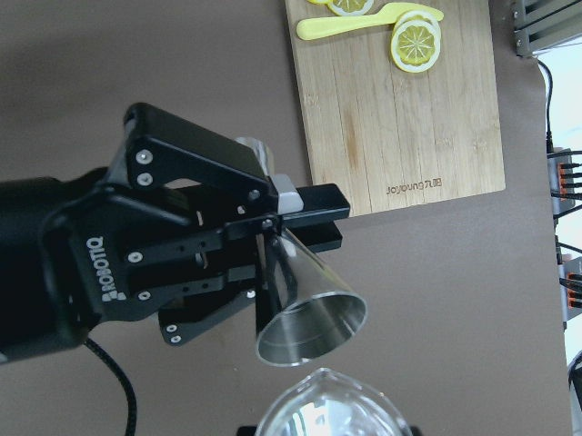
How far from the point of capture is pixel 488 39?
1.637 ft

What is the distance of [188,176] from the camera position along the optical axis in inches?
6.43

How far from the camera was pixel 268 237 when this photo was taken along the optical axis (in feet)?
0.607

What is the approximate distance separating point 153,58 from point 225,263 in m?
0.361

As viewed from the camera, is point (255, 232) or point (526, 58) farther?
point (526, 58)

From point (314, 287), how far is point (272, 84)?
0.384 meters

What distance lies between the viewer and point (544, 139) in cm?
53.8

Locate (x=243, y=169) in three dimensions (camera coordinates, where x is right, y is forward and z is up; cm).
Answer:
(-2.0, 17.5, 2.0)

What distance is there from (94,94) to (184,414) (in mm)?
401

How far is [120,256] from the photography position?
17.6cm

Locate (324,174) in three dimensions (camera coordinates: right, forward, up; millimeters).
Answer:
(38, 496, 49)

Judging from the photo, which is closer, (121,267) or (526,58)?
(121,267)

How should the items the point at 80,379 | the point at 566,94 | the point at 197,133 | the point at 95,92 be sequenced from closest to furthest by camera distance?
1. the point at 197,133
2. the point at 95,92
3. the point at 80,379
4. the point at 566,94

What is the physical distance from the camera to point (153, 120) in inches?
6.14

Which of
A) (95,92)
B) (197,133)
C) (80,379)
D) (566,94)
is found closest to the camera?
(197,133)

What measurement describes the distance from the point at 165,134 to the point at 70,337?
3.58 inches

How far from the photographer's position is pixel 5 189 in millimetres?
162

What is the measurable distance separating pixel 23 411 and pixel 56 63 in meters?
0.411

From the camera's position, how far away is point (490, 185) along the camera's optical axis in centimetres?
52.1

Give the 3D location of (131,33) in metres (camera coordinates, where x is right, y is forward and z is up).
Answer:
(-0.179, 0.467, 0.204)

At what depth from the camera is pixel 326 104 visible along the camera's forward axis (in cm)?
48.6

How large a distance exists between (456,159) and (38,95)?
1.600 ft
